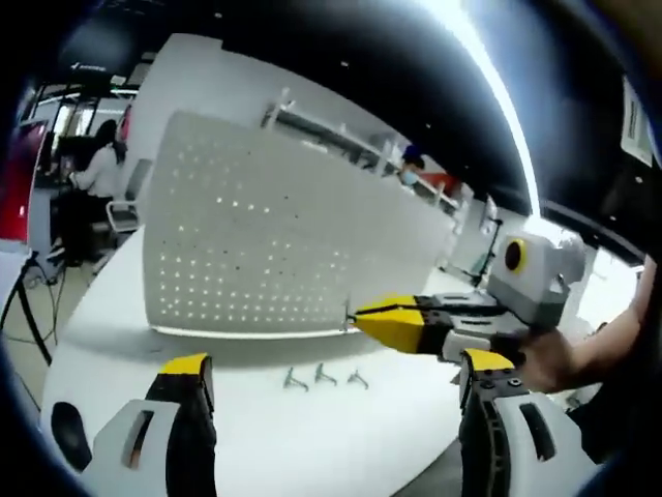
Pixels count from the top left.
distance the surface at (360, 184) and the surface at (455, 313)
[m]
Roughly 0.303 meters.

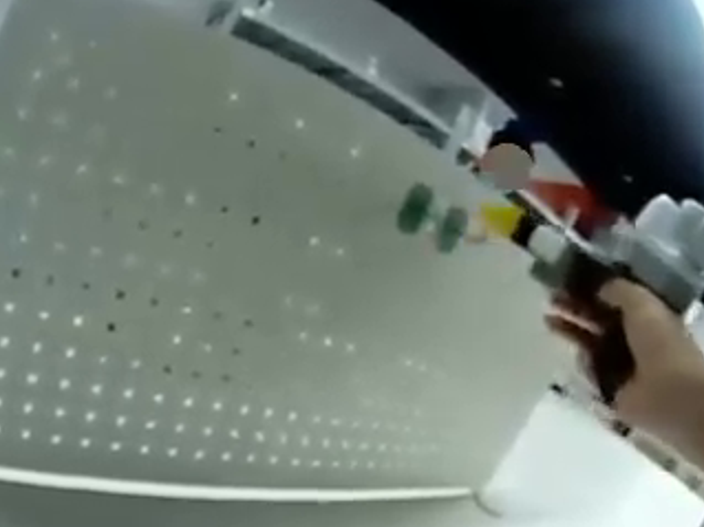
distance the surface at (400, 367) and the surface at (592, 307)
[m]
Roughly 0.215 meters.

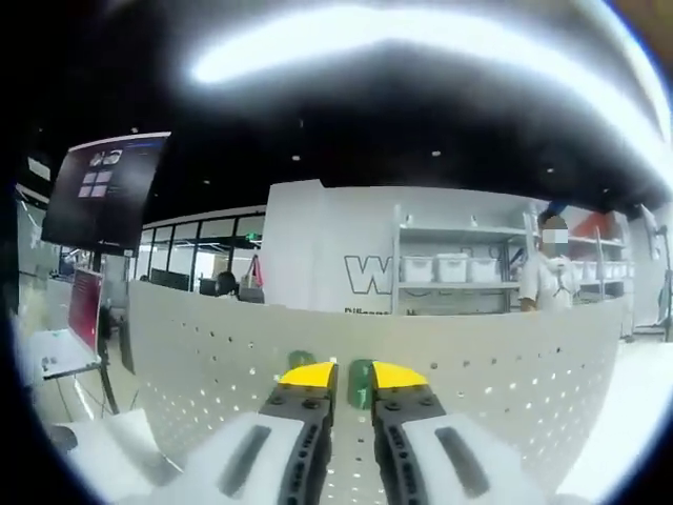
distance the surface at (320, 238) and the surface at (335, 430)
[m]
Roughly 2.725 meters.

